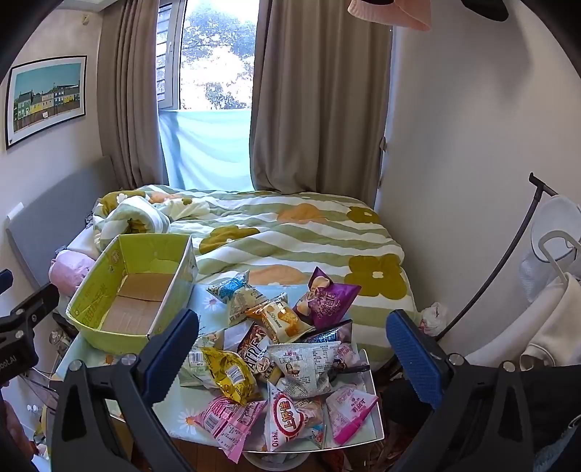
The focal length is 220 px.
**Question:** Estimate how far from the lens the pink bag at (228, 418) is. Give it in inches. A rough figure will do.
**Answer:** 10 inches

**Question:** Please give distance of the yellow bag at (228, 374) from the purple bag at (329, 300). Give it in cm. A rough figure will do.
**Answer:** 25 centimetres

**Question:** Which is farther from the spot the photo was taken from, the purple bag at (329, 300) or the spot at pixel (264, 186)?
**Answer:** The spot at pixel (264, 186)

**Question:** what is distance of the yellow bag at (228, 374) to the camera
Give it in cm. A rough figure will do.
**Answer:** 30 centimetres

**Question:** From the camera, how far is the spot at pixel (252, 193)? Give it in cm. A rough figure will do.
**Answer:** 139 centimetres

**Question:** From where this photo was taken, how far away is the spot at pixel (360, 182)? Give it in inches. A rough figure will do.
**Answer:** 62 inches

